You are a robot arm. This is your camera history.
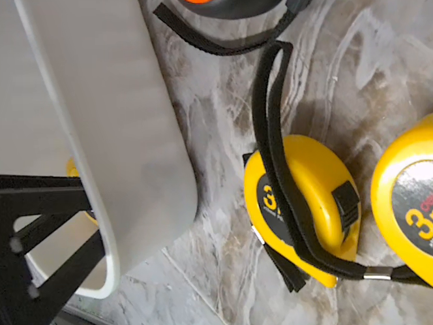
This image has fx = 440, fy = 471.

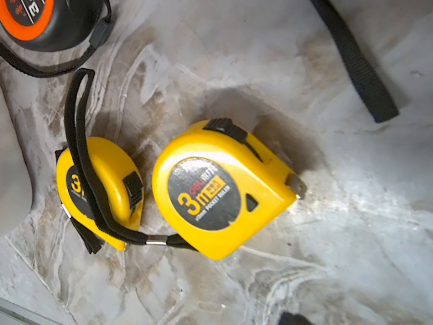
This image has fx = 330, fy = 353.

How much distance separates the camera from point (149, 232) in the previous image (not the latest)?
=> Looking through the camera, point (149, 232) in the previous image (not the latest) is about 0.269 metres away.
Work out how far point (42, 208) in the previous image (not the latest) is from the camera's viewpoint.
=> Seen from the camera, point (42, 208) in the previous image (not the latest) lies at a depth of 0.237 metres.
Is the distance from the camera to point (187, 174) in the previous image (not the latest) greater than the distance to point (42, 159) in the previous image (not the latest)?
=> no
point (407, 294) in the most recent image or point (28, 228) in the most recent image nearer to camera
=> Weighing point (407, 294) in the most recent image against point (28, 228) in the most recent image for camera distance, the nearer is point (407, 294) in the most recent image.
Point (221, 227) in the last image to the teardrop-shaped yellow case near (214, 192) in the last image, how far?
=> In the real scene, point (221, 227) in the last image and the teardrop-shaped yellow case near (214, 192) in the last image are separated by 0.017 metres, point to point.
